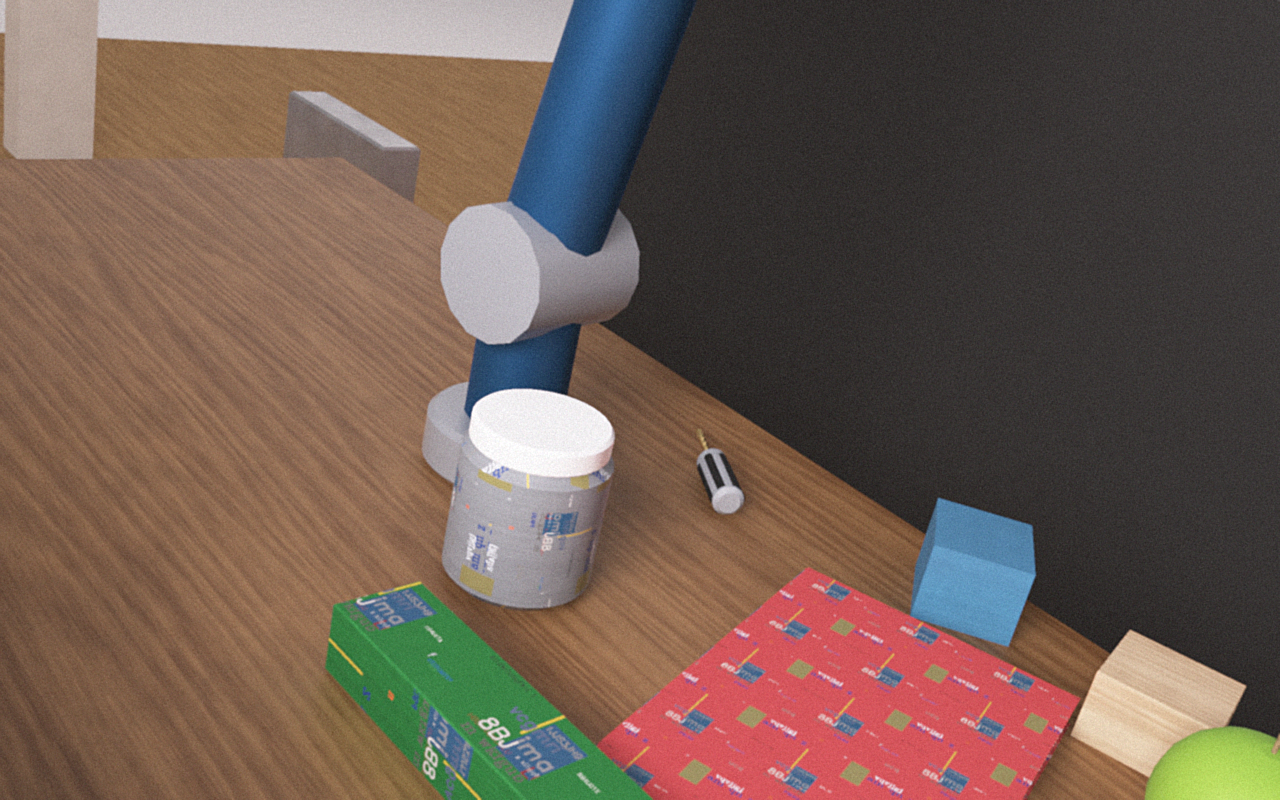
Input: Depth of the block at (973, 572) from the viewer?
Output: Roughly 778 millimeters
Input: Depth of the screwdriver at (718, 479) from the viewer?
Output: Roughly 865 millimeters
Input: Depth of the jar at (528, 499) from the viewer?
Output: Roughly 685 millimeters
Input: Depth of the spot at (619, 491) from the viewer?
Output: Roughly 866 millimeters
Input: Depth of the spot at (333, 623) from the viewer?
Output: Roughly 628 millimeters
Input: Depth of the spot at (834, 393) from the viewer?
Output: Roughly 1360 millimeters
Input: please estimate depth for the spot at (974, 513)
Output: Roughly 828 millimeters
